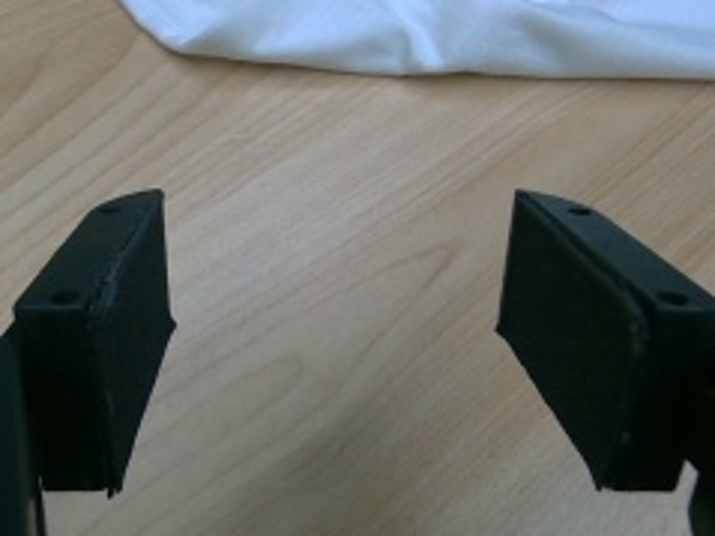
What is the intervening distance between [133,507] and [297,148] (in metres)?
0.100

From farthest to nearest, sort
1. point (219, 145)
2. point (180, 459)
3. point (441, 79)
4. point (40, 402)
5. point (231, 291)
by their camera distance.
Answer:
point (441, 79) > point (219, 145) > point (231, 291) > point (180, 459) > point (40, 402)

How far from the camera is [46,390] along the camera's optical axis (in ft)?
0.239

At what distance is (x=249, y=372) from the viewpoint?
145mm

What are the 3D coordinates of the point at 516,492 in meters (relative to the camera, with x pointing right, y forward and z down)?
(0.032, 0.138, 0.045)

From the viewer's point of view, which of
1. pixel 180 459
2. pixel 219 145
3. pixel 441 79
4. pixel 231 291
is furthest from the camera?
pixel 441 79

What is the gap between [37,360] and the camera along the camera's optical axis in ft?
0.236

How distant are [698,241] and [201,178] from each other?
12.9 cm

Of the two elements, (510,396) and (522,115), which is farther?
(522,115)

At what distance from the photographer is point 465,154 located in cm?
18.3

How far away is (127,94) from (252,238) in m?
0.065

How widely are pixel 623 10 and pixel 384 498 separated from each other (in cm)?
17.7

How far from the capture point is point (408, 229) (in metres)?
0.169

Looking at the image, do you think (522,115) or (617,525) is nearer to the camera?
(617,525)

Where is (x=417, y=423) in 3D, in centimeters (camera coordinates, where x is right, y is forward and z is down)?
(1.2, 14.3, 3.3)

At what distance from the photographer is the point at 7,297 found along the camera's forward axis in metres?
0.149

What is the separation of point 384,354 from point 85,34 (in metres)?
0.142

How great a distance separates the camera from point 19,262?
15.5 centimetres

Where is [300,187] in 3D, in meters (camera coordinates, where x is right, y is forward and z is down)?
(-0.016, 0.173, -0.022)

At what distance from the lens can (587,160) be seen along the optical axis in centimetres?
18.5

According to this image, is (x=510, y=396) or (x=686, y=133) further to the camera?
(x=686, y=133)

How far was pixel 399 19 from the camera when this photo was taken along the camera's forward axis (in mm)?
196

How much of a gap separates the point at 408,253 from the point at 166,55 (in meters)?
0.101
